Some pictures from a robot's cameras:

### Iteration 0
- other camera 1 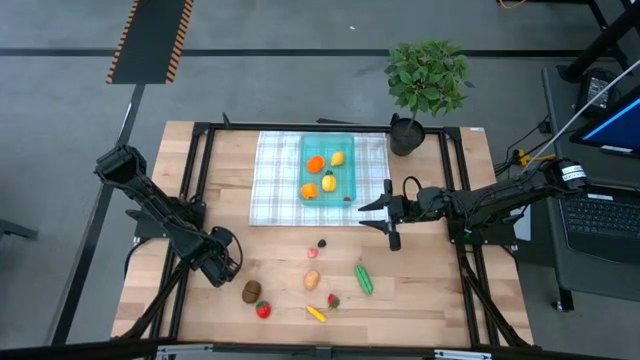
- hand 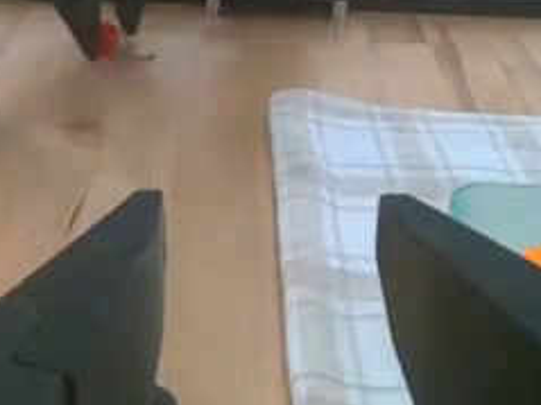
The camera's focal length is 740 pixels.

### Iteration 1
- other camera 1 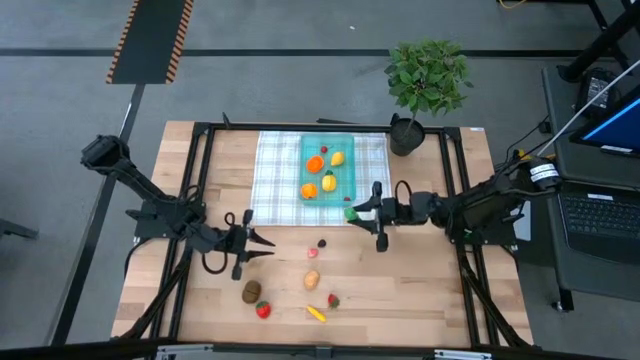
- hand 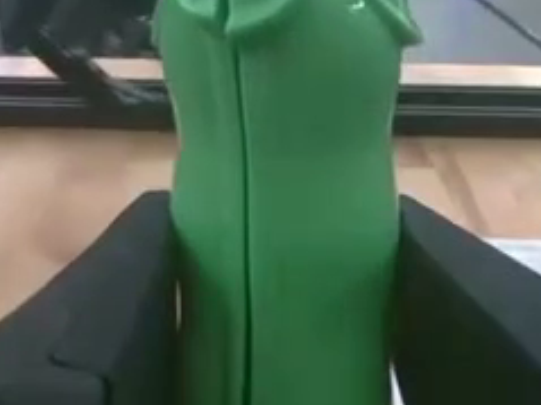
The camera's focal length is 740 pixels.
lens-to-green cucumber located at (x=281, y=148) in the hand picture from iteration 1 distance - 9.1 centimetres
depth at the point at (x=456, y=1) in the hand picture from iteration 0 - 62.7 centimetres
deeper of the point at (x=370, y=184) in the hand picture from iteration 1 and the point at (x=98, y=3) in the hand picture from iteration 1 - The point at (x=98, y=3) in the hand picture from iteration 1
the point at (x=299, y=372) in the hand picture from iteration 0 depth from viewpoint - 32.4 centimetres
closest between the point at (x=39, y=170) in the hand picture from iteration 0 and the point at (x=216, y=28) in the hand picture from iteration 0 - The point at (x=39, y=170) in the hand picture from iteration 0
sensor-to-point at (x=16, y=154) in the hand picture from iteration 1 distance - 55.7 centimetres
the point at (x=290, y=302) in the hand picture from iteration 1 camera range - 9.3 centimetres
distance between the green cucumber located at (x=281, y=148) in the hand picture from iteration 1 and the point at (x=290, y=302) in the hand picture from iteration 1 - 1.9 centimetres
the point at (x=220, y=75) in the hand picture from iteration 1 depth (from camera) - 9.0 centimetres
